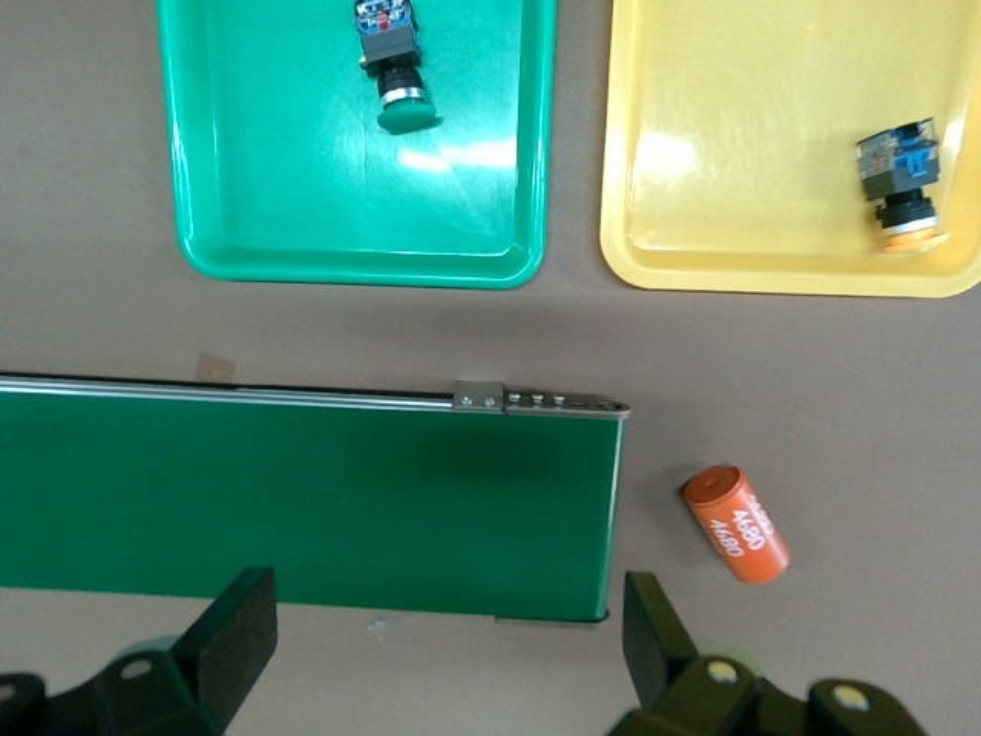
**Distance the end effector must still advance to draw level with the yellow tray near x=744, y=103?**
25.4 cm

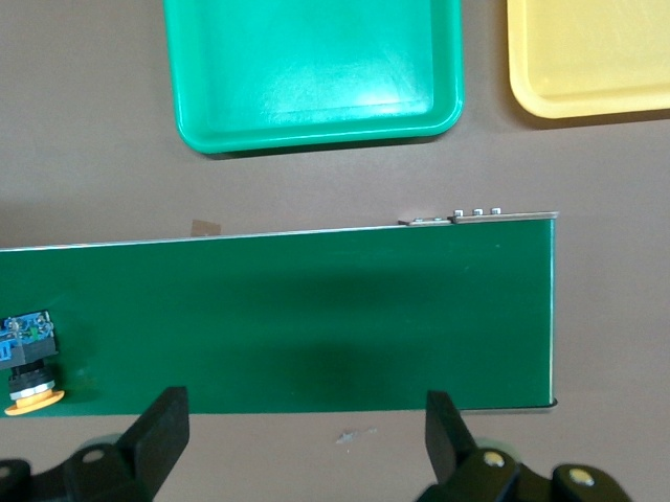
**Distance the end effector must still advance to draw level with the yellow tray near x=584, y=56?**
20.7 cm

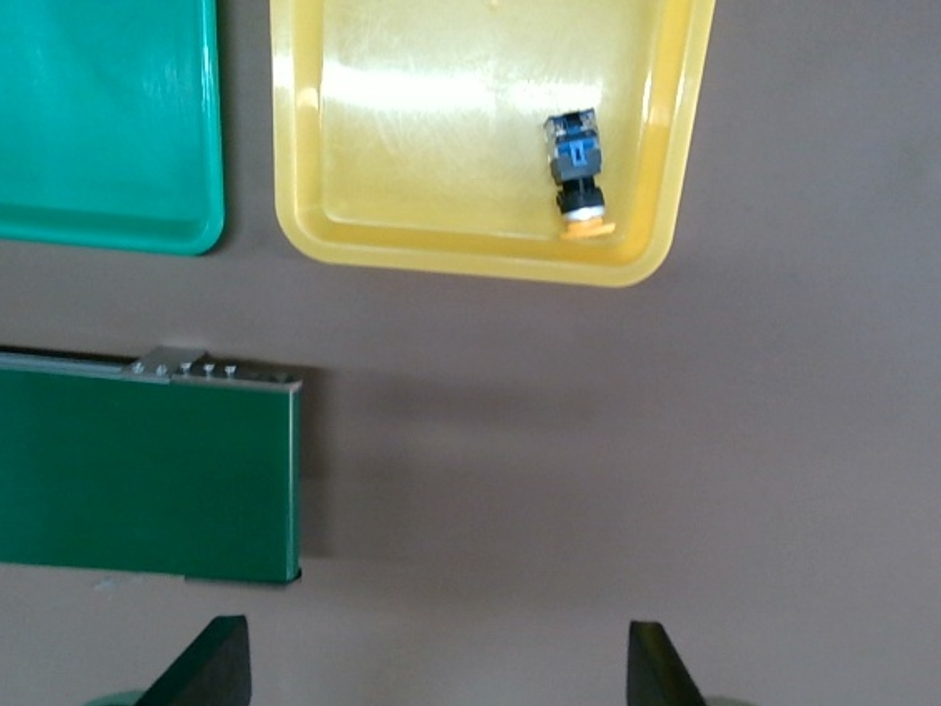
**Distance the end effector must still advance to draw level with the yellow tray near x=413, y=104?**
28.9 cm

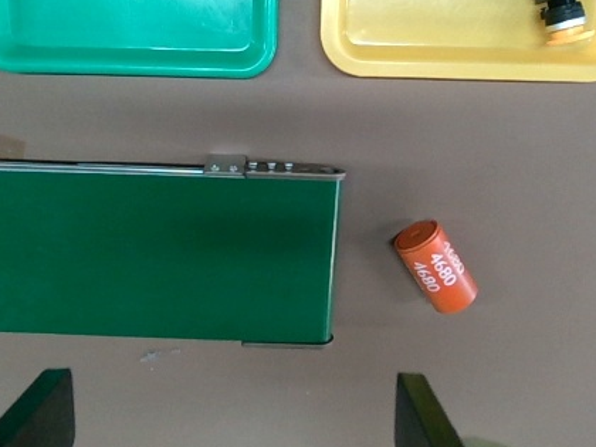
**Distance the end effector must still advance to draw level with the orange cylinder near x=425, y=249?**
32.7 cm

